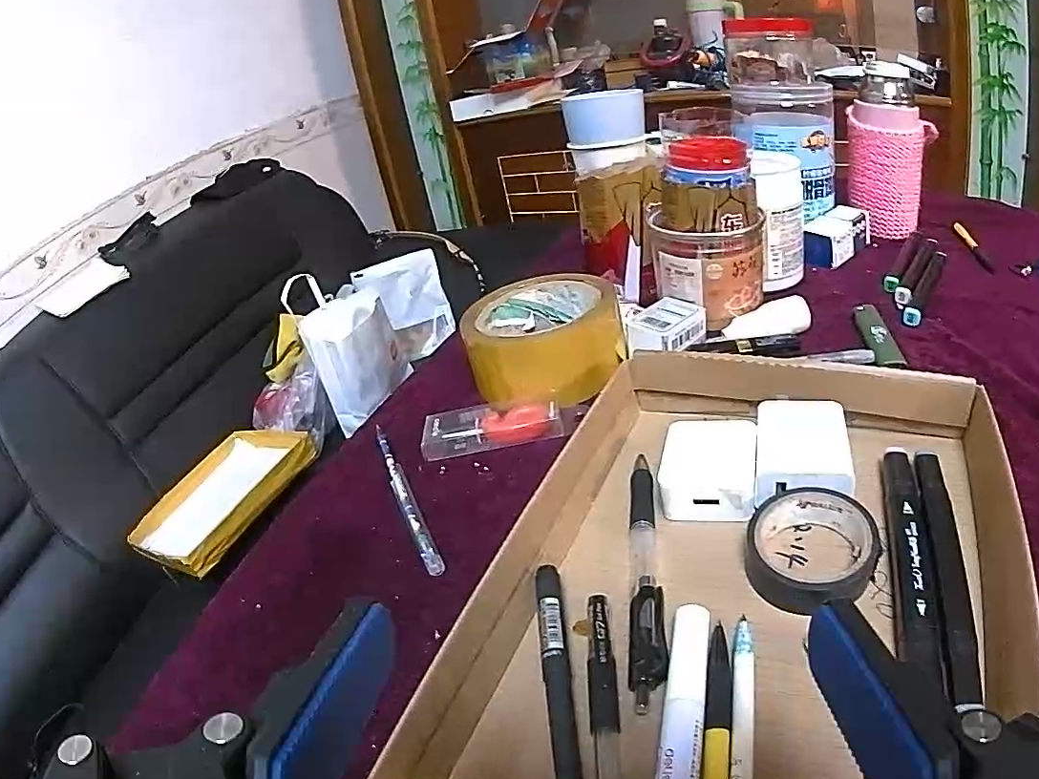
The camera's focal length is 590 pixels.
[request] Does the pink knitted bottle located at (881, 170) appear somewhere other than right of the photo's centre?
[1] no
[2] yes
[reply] 1
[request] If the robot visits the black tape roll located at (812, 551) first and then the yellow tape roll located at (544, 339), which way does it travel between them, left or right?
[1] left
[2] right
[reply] 1
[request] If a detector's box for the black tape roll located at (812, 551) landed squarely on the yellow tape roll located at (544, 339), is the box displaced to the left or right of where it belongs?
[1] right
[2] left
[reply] 2
